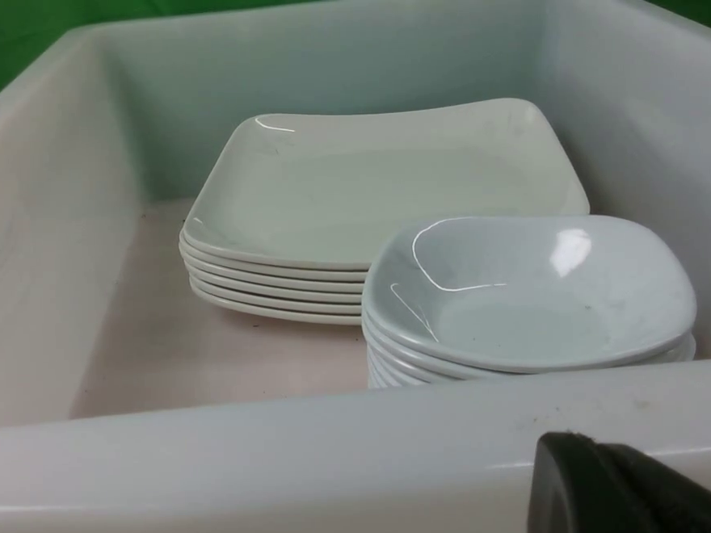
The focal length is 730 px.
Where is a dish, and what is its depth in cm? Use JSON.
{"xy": [578, 301], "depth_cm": 32.1}
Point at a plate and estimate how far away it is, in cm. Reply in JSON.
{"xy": [323, 180], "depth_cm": 51.8}
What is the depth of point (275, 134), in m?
0.557
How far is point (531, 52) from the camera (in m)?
0.571
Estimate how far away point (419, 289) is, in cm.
32.9
